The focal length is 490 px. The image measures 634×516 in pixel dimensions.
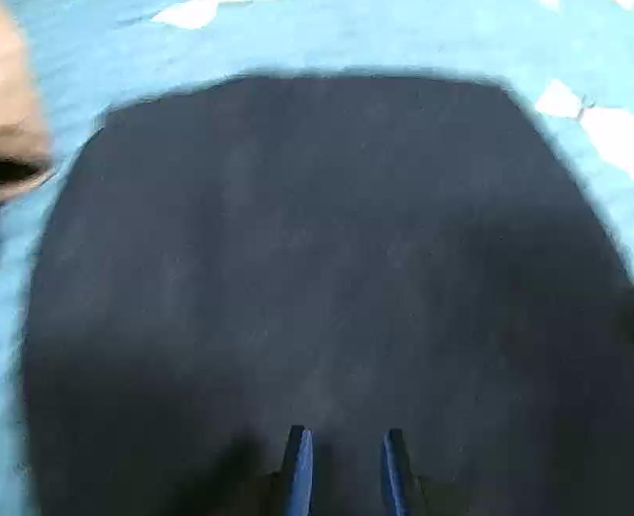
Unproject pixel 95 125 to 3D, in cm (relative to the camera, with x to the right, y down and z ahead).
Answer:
(-12.3, -7.7, 24.3)

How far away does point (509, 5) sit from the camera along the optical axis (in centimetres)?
36.6

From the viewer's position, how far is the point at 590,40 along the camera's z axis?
369mm

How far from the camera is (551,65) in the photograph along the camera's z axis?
0.334 m

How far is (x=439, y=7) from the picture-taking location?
13.45 inches

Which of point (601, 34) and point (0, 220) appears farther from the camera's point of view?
point (601, 34)

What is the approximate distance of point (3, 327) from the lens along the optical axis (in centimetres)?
18.7

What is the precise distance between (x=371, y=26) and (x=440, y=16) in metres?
0.065

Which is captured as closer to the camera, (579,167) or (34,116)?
(34,116)

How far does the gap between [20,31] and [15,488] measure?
0.296 metres

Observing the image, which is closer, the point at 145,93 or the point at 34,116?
the point at 34,116

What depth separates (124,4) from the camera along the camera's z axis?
29.3 centimetres

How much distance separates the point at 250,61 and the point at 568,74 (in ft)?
0.814

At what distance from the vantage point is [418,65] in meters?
0.302

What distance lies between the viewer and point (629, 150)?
0.303m

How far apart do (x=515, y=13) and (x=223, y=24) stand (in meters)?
0.250

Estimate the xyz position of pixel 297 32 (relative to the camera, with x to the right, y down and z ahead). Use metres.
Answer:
(-0.014, -0.152, 0.299)
